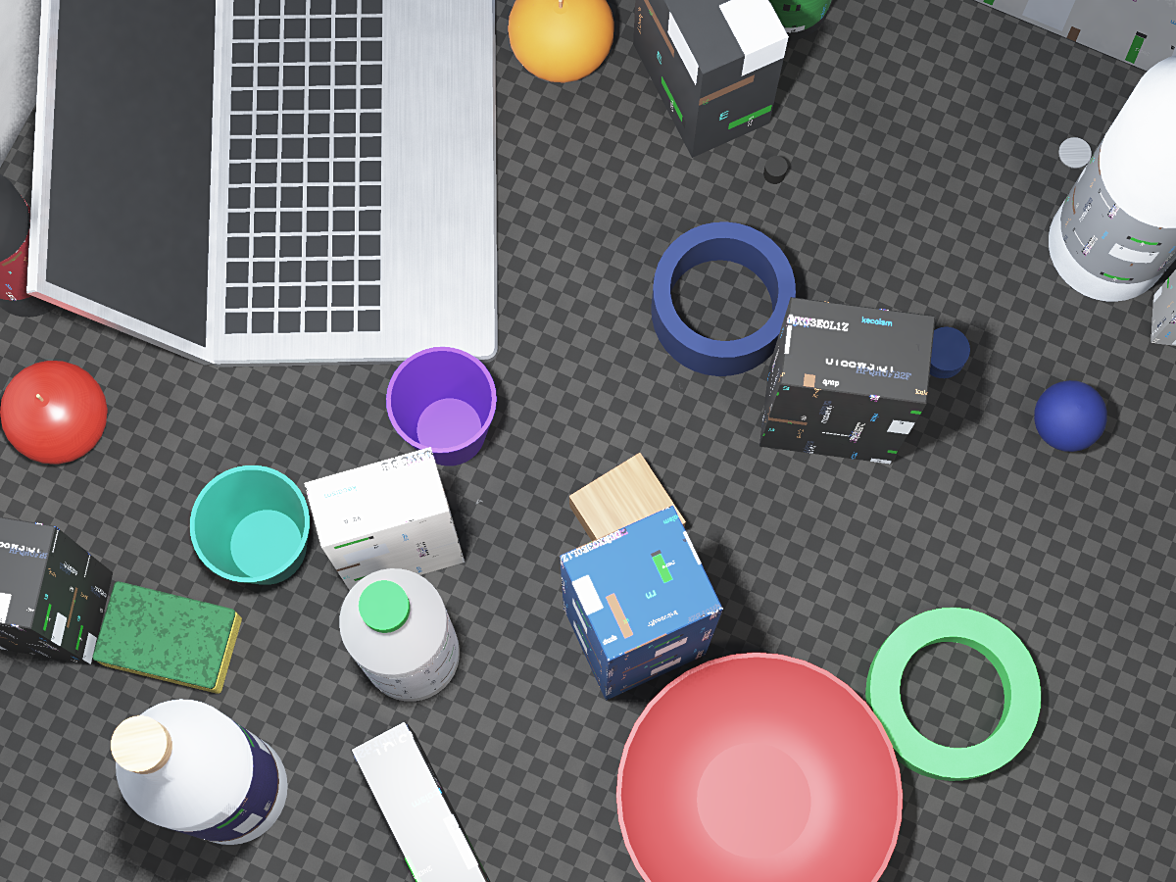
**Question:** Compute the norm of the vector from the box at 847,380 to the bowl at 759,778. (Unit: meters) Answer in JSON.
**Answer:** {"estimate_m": 0.29}

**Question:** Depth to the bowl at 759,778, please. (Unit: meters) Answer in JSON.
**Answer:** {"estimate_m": 1.40}

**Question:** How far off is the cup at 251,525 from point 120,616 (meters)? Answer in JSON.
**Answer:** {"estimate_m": 0.11}

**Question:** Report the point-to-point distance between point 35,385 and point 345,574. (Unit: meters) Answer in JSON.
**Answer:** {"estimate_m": 0.25}

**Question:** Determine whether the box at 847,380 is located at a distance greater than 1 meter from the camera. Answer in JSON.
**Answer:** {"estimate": true}

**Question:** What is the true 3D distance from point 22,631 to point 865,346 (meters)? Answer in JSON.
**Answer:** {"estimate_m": 0.56}

